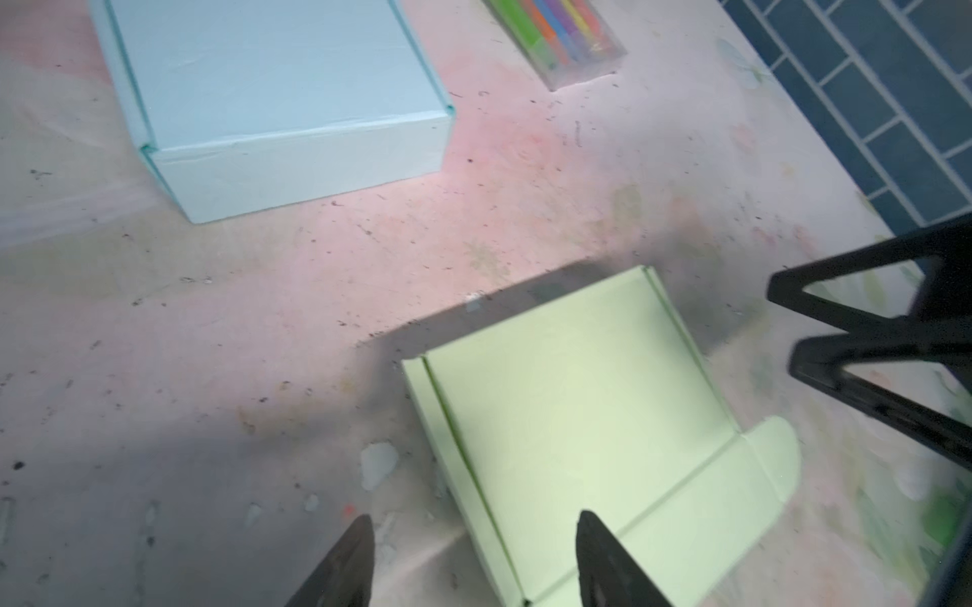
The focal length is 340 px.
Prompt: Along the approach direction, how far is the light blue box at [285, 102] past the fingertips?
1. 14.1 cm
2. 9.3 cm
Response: 1. 14.1 cm

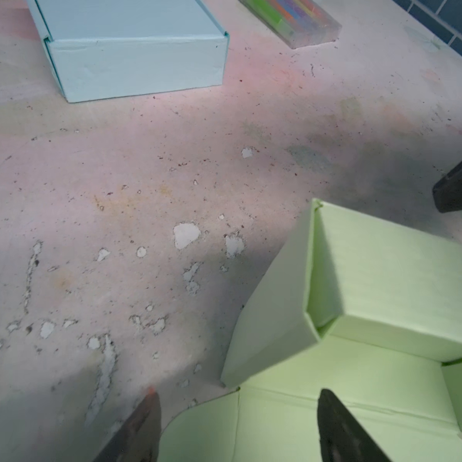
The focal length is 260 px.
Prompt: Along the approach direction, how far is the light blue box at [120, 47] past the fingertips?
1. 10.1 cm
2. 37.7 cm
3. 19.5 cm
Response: 3. 19.5 cm

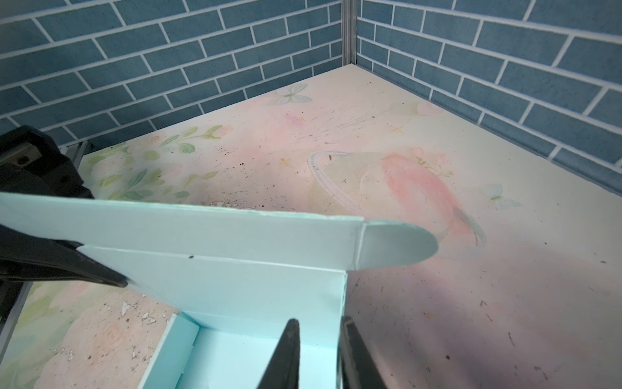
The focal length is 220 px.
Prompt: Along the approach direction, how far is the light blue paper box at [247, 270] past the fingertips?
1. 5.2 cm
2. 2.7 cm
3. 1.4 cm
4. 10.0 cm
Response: 2. 2.7 cm

